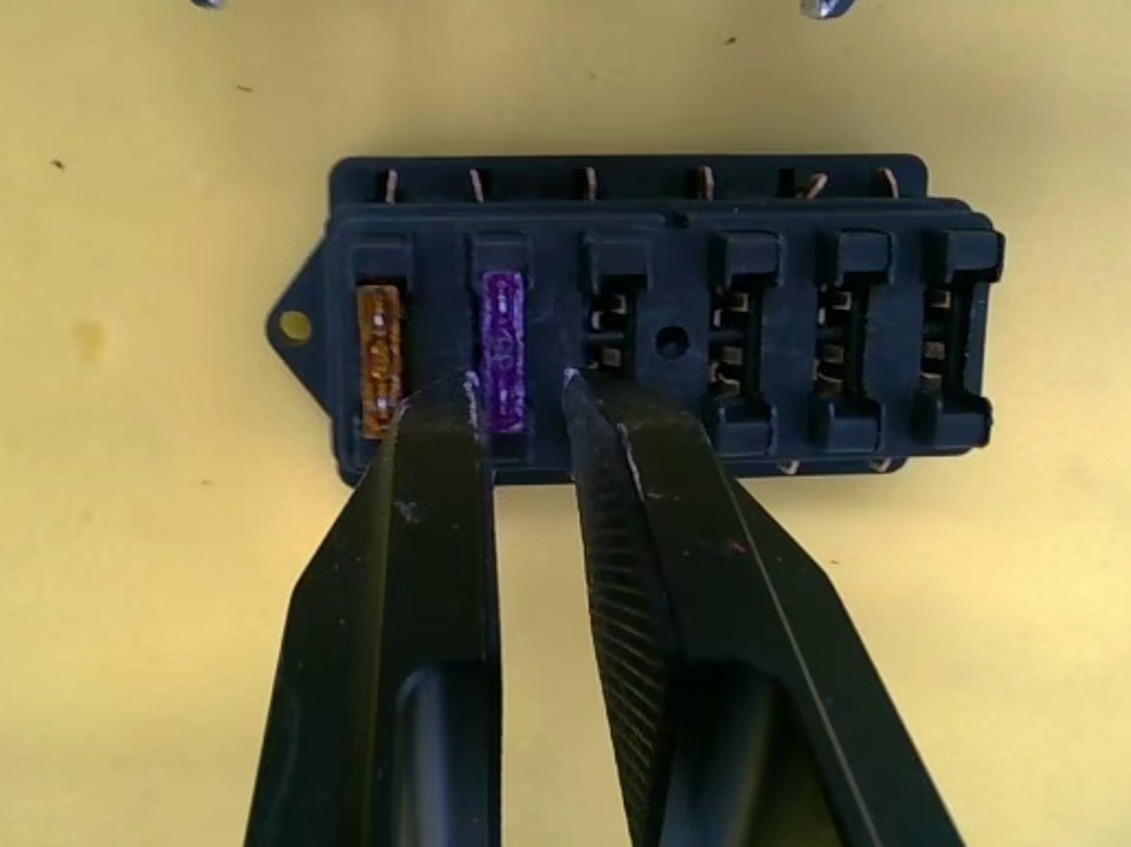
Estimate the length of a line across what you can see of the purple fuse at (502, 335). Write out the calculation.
Physical size ≈ 2.2 cm
Opposite edges: (501, 270), (504, 433)
Size in pixels = sqrt((504 - 501)^2 + (433 - 270)^2) = 163 px
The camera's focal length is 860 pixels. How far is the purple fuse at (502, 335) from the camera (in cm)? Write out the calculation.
Depth = focal length * physical size / size in pixels = 860 * 2.2 / 163 = 11.6 cm
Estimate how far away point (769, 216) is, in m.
0.118
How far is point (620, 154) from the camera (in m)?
0.134
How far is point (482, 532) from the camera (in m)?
0.065
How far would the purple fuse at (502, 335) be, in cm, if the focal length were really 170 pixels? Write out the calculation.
Depth = focal length * physical size / size in pixels = 170 * 2.2 / 163 = 2.3 cm
